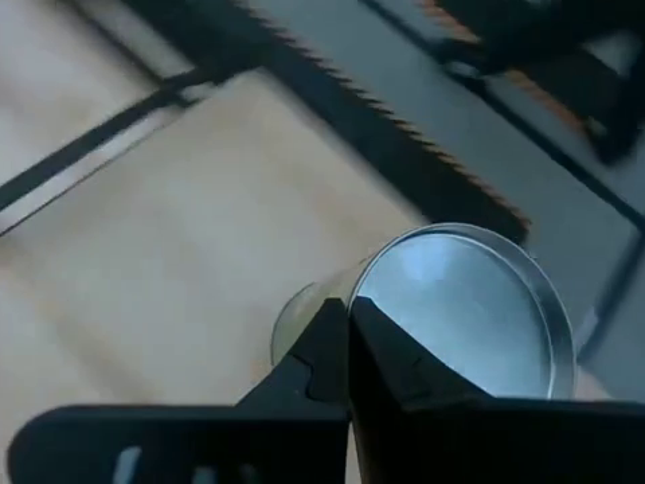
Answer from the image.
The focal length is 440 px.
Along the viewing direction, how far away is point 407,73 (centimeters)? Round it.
Around 173 centimeters.
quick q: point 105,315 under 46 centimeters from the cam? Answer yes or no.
Yes
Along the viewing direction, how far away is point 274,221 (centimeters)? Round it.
That's 28 centimeters.
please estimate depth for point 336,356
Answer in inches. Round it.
Close to 3 inches.
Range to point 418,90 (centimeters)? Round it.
Around 170 centimeters.
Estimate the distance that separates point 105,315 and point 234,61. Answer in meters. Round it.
Estimated: 0.20 meters.
